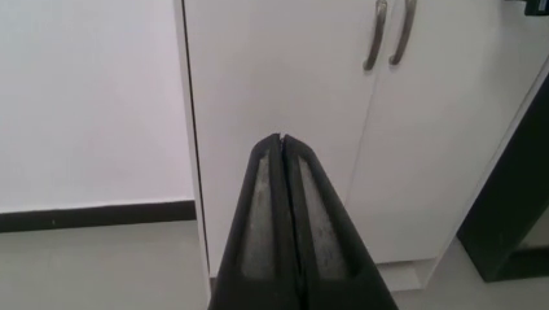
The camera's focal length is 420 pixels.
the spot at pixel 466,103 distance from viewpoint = 0.73 m
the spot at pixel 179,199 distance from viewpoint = 1.20 m
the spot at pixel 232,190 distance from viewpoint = 0.76 m
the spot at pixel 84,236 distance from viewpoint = 1.18 m
